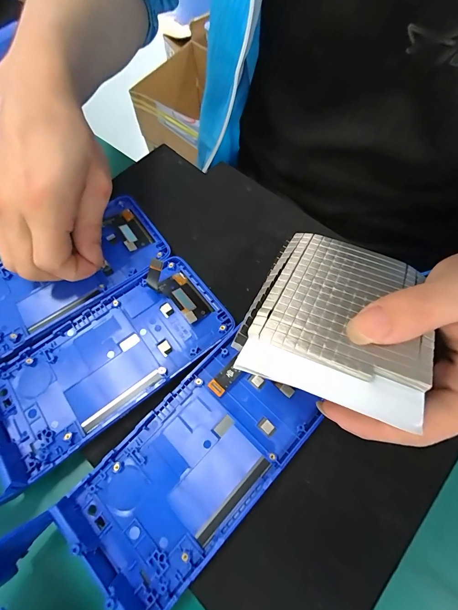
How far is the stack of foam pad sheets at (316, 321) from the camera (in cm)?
17.3
